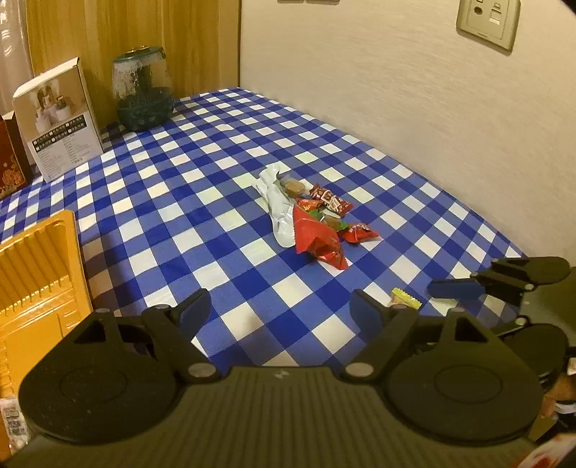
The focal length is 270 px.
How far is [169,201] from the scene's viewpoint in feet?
1.046

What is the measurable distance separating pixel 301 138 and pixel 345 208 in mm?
189

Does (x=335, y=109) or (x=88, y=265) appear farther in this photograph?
(x=335, y=109)

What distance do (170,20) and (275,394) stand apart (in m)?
0.667

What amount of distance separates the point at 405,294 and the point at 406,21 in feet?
1.232

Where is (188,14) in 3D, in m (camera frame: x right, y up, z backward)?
(-0.209, 0.485, -0.440)

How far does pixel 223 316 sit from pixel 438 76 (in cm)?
40.7

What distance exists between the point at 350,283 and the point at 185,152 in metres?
0.322

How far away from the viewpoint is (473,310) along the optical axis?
8.71 inches

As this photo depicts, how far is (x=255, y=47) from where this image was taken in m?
0.545

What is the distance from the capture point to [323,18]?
37.7cm

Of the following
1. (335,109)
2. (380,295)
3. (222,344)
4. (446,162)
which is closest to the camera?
(222,344)

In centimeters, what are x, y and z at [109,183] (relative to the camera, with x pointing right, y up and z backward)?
(-25.9, 6.8, -34.4)

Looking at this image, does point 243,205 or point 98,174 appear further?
point 98,174

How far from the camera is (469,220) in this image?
31.9 centimetres

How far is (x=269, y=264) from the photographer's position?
10.23 inches

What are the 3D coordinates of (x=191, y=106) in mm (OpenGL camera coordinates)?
(-203, 277, -546)

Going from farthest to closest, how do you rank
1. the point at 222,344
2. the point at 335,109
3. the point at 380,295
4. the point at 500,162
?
the point at 335,109
the point at 500,162
the point at 380,295
the point at 222,344

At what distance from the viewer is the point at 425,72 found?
302 mm

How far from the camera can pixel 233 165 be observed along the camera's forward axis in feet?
1.245

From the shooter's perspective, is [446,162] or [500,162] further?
[446,162]

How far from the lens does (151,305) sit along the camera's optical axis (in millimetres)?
219

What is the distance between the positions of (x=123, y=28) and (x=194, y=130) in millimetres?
302
